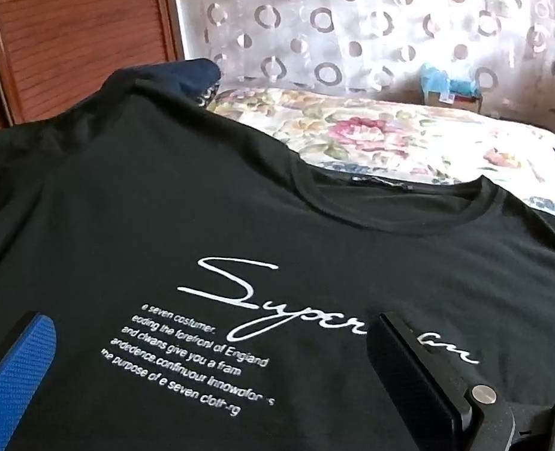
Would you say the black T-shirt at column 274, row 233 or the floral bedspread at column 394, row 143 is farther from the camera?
The floral bedspread is the more distant one.
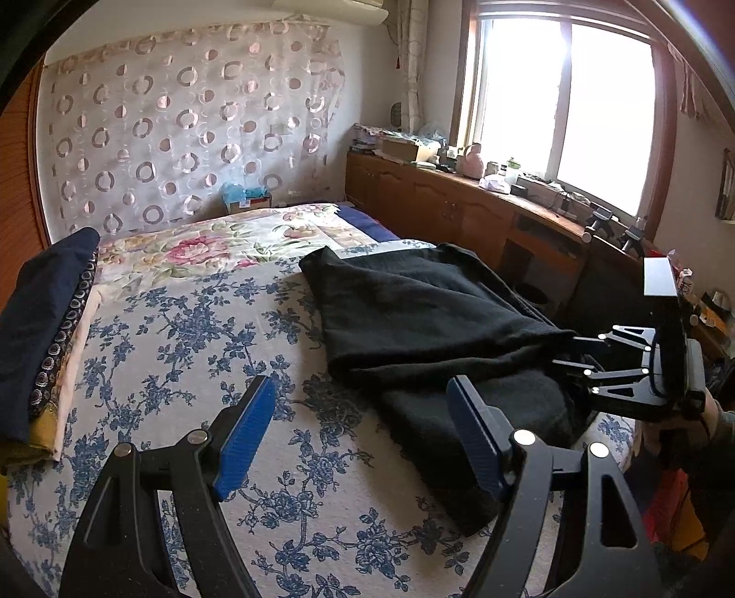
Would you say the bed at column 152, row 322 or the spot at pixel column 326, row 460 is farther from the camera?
The bed at column 152, row 322 is the more distant one.
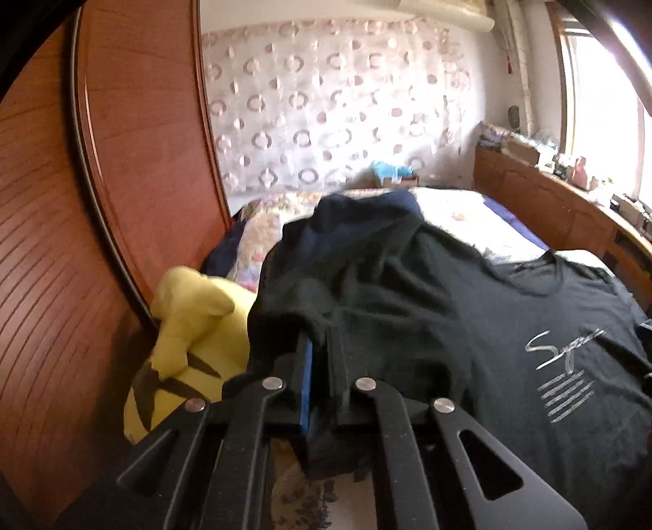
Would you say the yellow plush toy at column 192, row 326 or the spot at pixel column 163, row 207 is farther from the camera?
The spot at pixel column 163, row 207 is the more distant one.
